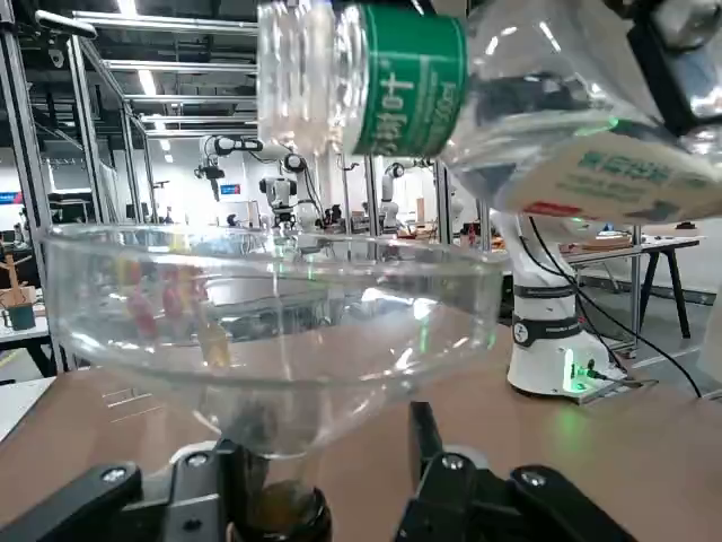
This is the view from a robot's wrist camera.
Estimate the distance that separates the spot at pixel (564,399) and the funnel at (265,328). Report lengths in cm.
84.5 centimeters.
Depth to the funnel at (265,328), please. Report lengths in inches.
3.8 inches.
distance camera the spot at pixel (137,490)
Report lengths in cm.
10.2 centimeters.
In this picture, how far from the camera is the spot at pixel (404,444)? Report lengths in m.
0.705 meters.
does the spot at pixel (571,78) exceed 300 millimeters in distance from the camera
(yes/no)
No.
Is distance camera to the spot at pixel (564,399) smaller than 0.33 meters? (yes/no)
No.
